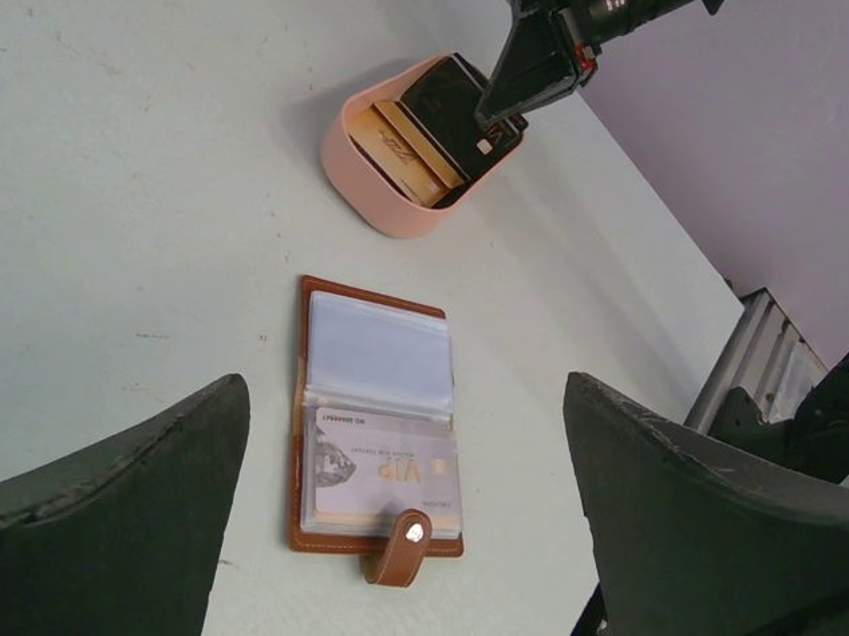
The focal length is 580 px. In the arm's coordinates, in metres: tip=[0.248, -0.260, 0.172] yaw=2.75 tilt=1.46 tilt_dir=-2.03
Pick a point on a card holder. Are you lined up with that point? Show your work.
Card holder: at (311, 542)
Where the gripper would land if lowered vertically: (227, 514)
Gap right in the image ~ 0.041 m
Gap up in the image ~ -0.010 m
Image right, in the arm's axes = (cos(yaw), sin(yaw)) = (cos(2.75), sin(2.75)) = (-0.924, 0.382)
Image up, in the arm's axes = (-sin(yaw), cos(yaw)) = (-0.382, -0.924)
Move = gap right * image right + gap up * image up = 0.041 * (-0.924, 0.382) + (-0.010) * (-0.382, -0.924) = (-0.034, 0.025) m
New position = tip + move = (0.248, -0.260) + (-0.034, 0.025) = (0.214, -0.235) m
Length of the move = sqrt((-0.034)**2 + 0.025**2) = 0.042 m
Lined up (within 0.02 m)? 0.042 >= 0.02, so no
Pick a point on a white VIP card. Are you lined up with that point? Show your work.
White VIP card: at (382, 455)
Where the gripper would land if lowered vertically: (227, 514)
Gap right in the image ~ 0.076 m
Gap up in the image ~ 0.037 m
Image right, in the arm's axes = (cos(yaw), sin(yaw)) = (cos(2.75), sin(2.75)) = (-0.924, 0.382)
Image up, in the arm's axes = (-sin(yaw), cos(yaw)) = (-0.382, -0.924)
Move = gap right * image right + gap up * image up = 0.076 * (-0.924, 0.382) + 0.037 * (-0.382, -0.924) = (-0.084, -0.005) m
New position = tip + move = (0.248, -0.260) + (-0.084, -0.005) = (0.164, -0.265) m
Length of the move = sqrt((-0.084)**2 + (-0.005)**2) = 0.084 m
Lined up (within 0.02 m)? 0.084 >= 0.02, so no
